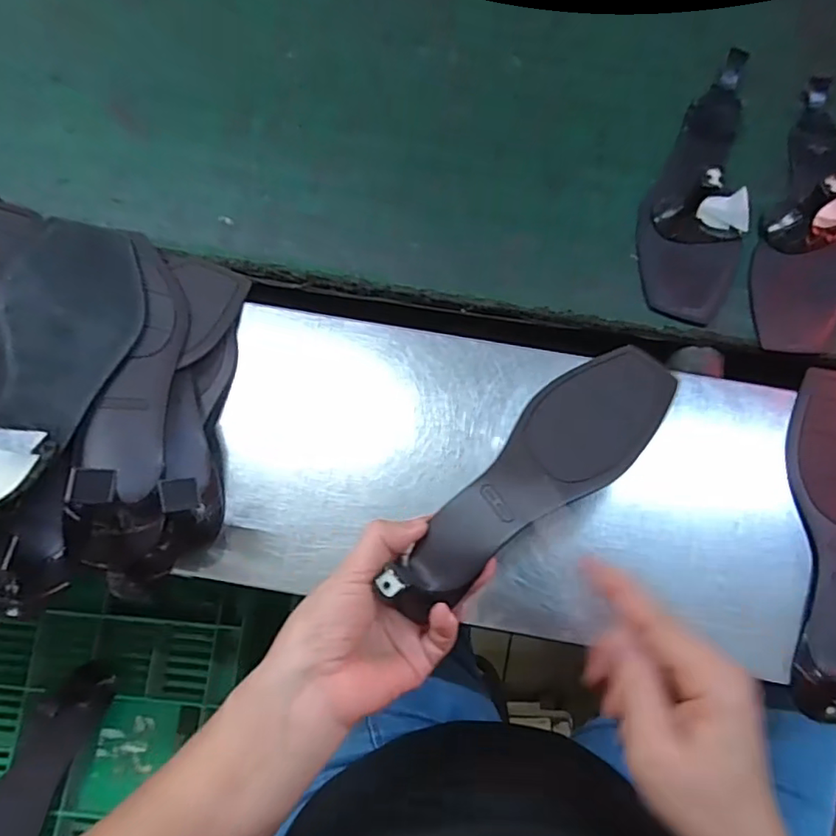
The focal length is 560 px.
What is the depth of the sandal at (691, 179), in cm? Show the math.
Opposite edges: (733, 47), (670, 318)
Actual size ≈ 21.3 cm
Size in the image = √((733 - 670)² + (318 - 47)²) = 278 px
Depth = focal length · actual size / size in the image = 560 · 21.3 / 278 = 42.9 cm
